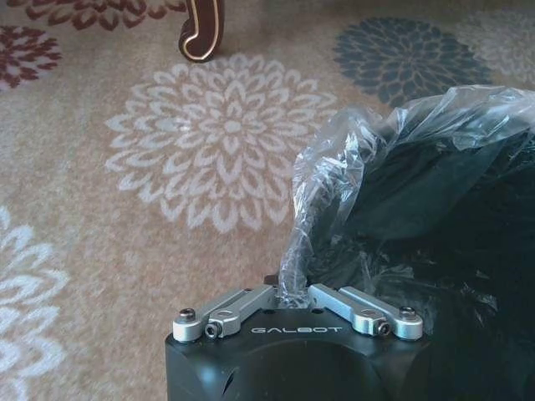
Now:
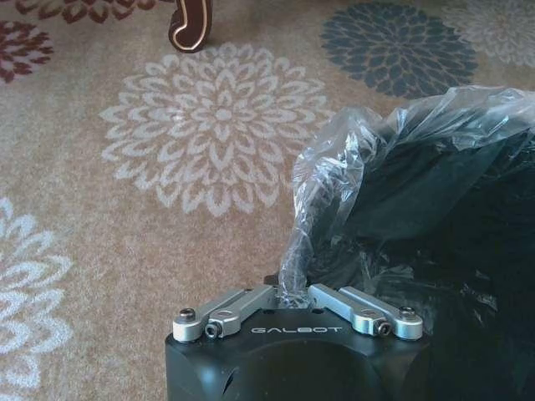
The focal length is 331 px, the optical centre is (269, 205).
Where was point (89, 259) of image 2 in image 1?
[87, 274]
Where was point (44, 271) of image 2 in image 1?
[39, 286]
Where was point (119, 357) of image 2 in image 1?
[115, 383]
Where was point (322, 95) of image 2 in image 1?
[334, 109]
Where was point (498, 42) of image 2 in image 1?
[514, 60]
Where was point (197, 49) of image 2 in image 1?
[207, 59]
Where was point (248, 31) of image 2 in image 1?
[260, 42]
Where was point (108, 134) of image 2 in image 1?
[113, 144]
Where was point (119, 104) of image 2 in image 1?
[125, 112]
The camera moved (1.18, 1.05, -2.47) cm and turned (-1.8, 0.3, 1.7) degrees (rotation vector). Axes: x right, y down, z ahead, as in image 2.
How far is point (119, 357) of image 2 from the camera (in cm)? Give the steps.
In image 1: (115, 383)
Lens distortion: small
Corrected for the turn = (115, 383) rotated by (1.8, -0.3, -1.7) degrees = (121, 375)
Shift in y = 375 - 357 = 18 px
Pixels from centre = 375 - 205 = 170 px
Depth = (focal length · move down - pixels from centre · move ahead) / shift = (331 · 1.05 - 170 · (-2.47)) / 18 = (347.55 - (-419.9)) / 18 = 767.45 / 18 = 42.6 cm
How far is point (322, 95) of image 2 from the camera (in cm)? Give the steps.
In image 1: (334, 109)
Lens distortion: small
Corrected for the turn = (334, 109) rotated by (1.8, -0.3, -1.7) degrees = (330, 96)
Shift in x = 330 - 322 = 8 px, too small to triangulate
Depth ≈ 68.5 cm
